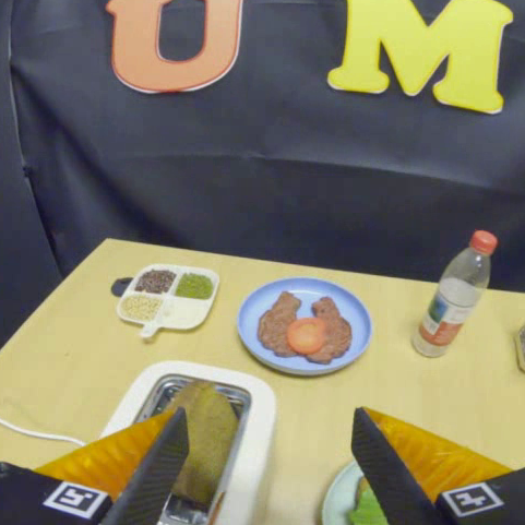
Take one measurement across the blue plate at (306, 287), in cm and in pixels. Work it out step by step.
Real span: about 19.8 cm
Edge pixels: (238, 326), (370, 326)
Span in pixels = 370 - 238 = 132 px
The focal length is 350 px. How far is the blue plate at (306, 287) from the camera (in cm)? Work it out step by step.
Depth = focal length * real span / span in pixels = 350 * 19.8 / 132 = 52.5 cm
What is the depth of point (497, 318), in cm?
54.9
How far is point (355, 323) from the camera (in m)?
0.522
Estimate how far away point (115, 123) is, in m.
0.630
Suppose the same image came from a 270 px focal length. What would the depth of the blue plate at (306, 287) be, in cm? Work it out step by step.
Depth = focal length * real span / span in pixels = 270 * 19.8 / 132 = 40.5 cm
